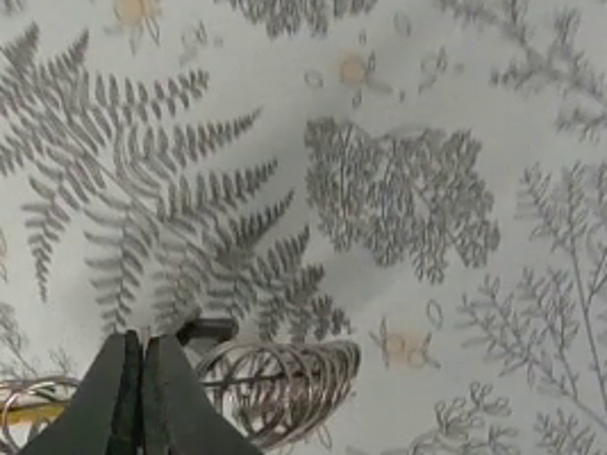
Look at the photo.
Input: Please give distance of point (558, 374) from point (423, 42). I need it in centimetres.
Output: About 12.3 centimeters.
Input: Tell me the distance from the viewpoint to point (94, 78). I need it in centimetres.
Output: About 31.1 centimeters.
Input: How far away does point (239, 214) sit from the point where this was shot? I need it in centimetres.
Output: About 31.6 centimeters.
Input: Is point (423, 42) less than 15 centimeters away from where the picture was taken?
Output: No.
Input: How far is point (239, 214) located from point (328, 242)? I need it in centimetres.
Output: About 3.2 centimeters.
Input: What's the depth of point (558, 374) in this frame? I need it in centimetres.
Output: About 32.4 centimeters.
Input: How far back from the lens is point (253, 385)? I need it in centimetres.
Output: About 31.7 centimeters.
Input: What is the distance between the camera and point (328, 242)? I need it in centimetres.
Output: About 31.8 centimeters.
